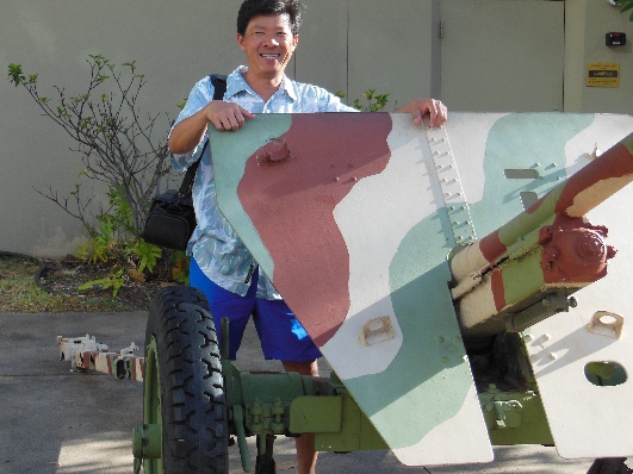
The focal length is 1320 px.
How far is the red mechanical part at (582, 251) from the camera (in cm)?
272.0
